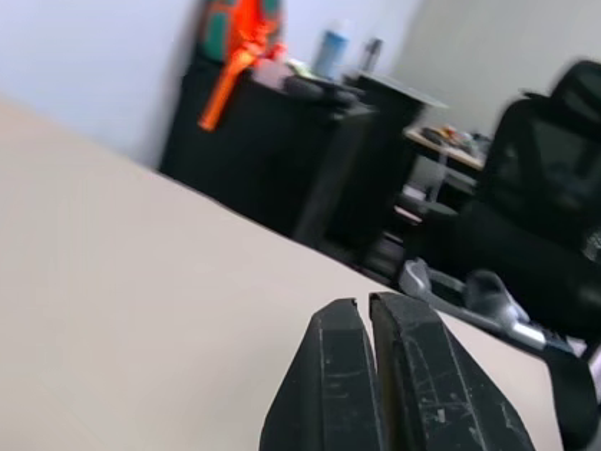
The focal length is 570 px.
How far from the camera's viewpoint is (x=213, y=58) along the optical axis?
110.6 cm

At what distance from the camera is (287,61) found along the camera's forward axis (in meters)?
1.184

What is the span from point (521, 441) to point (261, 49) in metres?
1.119

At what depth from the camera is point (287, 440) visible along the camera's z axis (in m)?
0.065

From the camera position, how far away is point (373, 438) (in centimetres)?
6.2

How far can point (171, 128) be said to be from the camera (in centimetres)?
117.4

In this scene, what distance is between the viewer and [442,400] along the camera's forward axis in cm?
6.7

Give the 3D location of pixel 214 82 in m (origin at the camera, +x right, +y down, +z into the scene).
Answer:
(-0.165, -0.275, 1.110)

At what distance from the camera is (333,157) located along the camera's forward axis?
112.8 cm

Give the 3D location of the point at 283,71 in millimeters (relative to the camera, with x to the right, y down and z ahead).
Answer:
(-32, -296, 1105)

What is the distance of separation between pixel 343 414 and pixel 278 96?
3.430ft

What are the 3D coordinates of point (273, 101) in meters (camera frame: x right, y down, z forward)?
(-0.050, -0.233, 1.082)

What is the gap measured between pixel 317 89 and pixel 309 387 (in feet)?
3.332

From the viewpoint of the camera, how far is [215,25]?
108.2cm

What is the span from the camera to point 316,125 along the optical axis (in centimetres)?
106.5

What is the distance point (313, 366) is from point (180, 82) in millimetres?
1147
